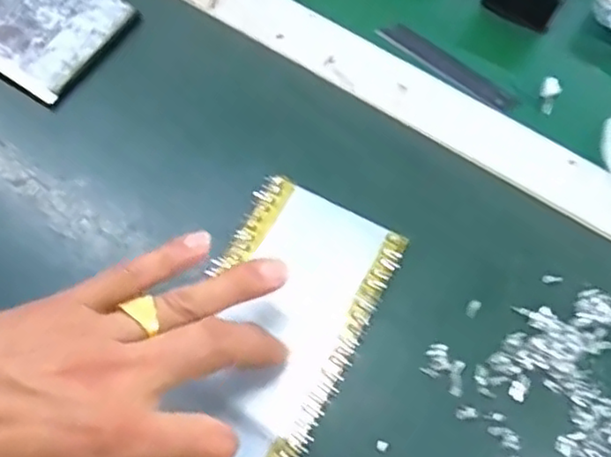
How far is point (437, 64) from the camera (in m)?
0.436
